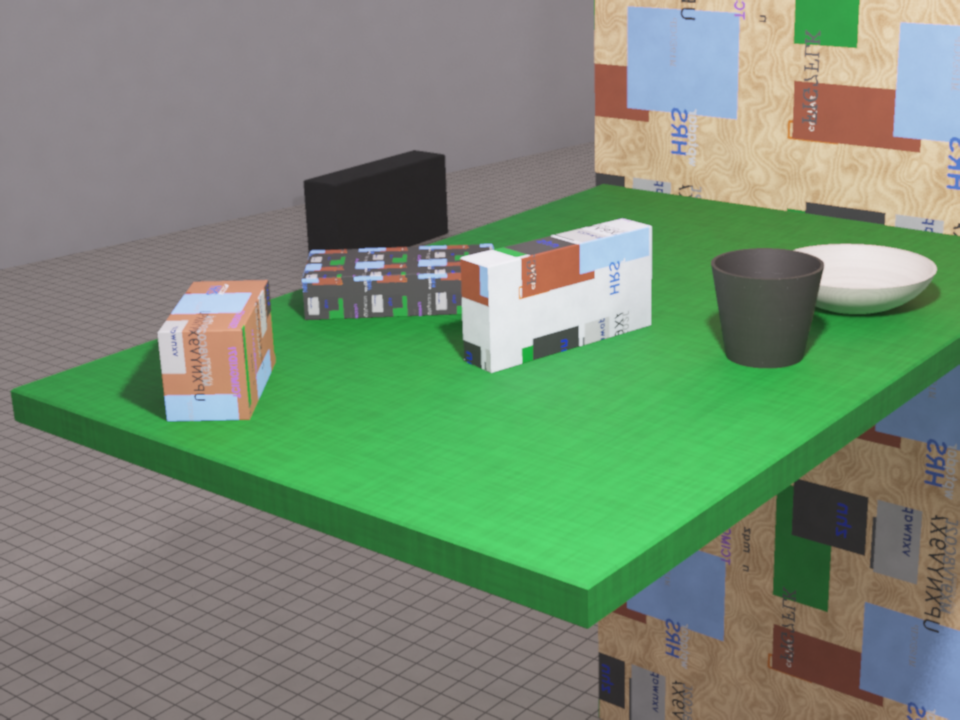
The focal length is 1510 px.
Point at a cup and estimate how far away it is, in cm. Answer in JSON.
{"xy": [766, 305], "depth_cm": 118.9}
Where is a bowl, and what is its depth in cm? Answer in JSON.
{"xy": [868, 274], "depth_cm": 140.8}
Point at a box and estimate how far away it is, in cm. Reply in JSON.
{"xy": [217, 351], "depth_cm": 113.0}
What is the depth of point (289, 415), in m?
1.16
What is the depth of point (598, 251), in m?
1.27
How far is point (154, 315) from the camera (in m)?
3.91
